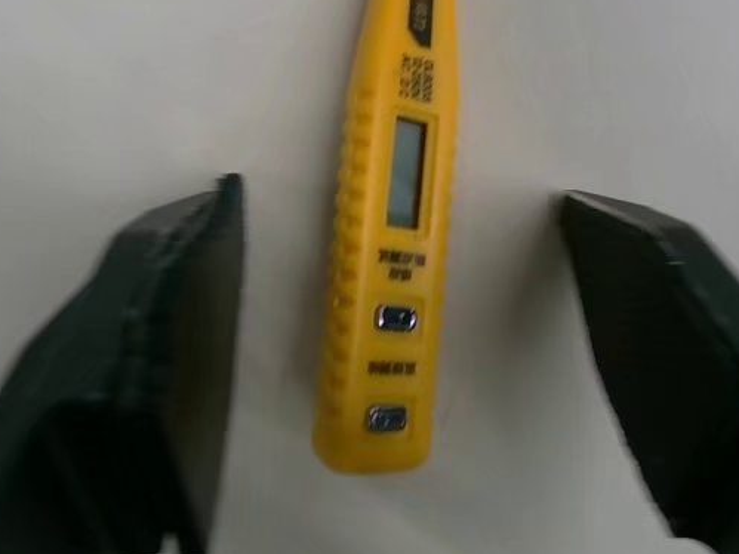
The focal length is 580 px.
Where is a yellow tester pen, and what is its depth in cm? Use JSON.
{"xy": [396, 219], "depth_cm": 9.0}
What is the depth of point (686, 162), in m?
0.10
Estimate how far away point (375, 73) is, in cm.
9.0
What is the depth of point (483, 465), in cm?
9.5
